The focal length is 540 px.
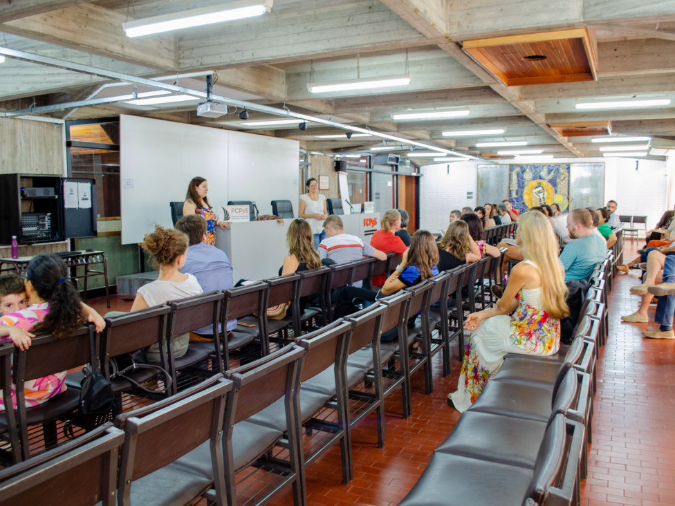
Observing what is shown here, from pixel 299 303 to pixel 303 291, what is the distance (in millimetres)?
240

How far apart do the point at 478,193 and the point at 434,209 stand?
182 cm

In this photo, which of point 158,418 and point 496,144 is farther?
point 496,144

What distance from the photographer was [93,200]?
309 inches

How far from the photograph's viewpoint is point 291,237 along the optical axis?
15.0ft

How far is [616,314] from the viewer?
21.9ft

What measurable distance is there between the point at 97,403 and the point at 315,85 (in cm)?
522

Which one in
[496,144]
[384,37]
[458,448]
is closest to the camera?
[458,448]

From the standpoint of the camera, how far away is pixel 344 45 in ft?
16.6

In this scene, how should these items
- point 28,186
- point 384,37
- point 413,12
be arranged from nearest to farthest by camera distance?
point 413,12 → point 384,37 → point 28,186

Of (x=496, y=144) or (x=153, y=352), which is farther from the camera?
(x=496, y=144)

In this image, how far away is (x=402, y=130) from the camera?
1180cm

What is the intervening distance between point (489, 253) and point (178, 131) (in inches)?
234

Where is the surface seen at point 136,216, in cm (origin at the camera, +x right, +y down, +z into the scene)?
(-313, -58, 847)

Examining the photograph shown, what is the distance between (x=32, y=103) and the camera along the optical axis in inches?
308

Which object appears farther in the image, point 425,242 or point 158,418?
point 425,242

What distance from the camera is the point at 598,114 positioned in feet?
31.0

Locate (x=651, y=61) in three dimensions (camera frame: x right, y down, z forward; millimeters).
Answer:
(3409, -2081, 5793)

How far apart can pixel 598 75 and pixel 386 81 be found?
7.77ft

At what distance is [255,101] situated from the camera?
27.2 ft

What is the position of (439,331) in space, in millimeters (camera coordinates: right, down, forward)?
(954, 734, 5030)

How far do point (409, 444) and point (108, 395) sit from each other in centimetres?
170

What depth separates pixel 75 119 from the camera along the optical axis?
336 inches
